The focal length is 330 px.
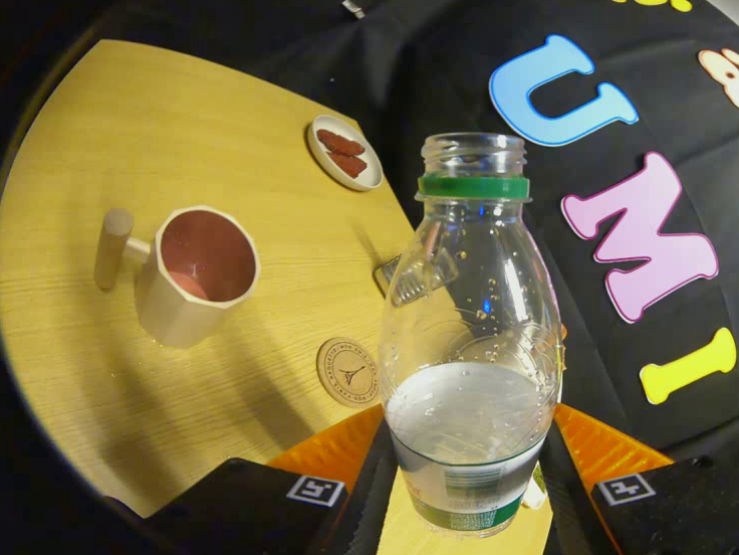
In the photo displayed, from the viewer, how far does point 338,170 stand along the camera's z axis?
612mm

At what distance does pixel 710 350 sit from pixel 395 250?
0.80 m

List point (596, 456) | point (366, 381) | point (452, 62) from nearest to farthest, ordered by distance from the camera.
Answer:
point (596, 456) < point (366, 381) < point (452, 62)

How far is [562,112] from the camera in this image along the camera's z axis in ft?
1.85

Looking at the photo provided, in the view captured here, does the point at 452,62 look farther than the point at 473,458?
Yes

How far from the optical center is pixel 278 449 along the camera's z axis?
9.90 inches

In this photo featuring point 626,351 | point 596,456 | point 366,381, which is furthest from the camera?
point 626,351

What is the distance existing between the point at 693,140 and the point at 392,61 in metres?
0.85

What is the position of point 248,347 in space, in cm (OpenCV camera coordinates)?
(-12.7, 7.8, 31.4)

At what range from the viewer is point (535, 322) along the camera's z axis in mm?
85

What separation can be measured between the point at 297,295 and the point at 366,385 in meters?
0.15

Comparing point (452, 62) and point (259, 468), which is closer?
point (259, 468)

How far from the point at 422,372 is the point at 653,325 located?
2.457 ft

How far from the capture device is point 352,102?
0.85 meters

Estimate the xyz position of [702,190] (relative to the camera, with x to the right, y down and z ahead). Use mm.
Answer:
(702, -228, 415)

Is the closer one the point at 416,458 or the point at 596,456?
the point at 596,456

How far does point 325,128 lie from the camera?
712mm

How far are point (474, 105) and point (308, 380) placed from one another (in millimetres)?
761

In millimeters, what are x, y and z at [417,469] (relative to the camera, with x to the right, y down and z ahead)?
(11, 83, 105)

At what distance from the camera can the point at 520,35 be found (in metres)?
0.57

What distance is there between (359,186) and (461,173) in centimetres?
59.1

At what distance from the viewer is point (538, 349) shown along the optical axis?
0.282 ft

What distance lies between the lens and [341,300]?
1.493 feet
